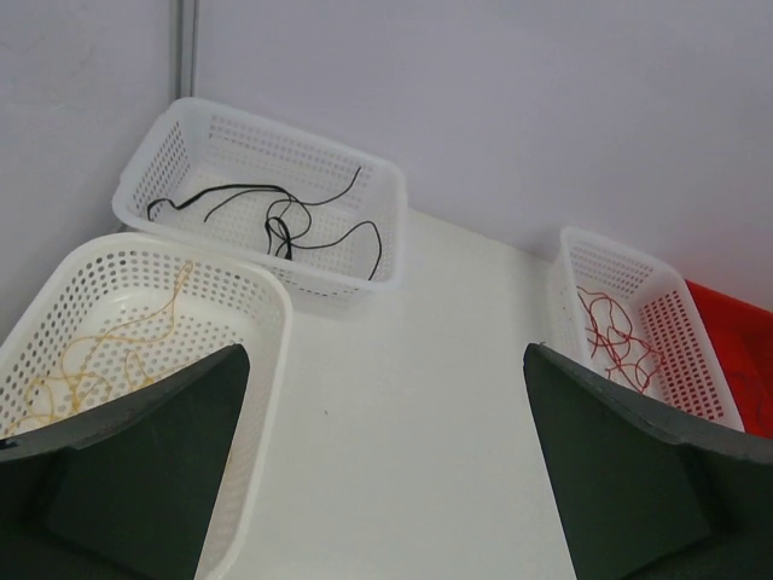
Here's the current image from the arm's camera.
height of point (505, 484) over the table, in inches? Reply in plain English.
It's 0.0 inches up.

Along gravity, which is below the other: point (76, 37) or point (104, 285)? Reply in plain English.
Point (104, 285) is lower.

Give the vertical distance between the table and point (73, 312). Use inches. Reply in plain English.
Its height is 1.4 inches.

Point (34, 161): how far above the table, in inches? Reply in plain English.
It's 6.0 inches up.

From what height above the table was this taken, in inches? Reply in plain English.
The camera is at 21.0 inches.

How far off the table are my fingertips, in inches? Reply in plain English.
I'd estimate 16.2 inches.

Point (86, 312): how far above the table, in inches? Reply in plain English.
It's 0.7 inches up.

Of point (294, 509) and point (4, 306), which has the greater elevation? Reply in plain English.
It's point (4, 306).

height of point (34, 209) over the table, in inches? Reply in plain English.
It's 4.0 inches up.

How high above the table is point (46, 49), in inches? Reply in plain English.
Its height is 9.6 inches.

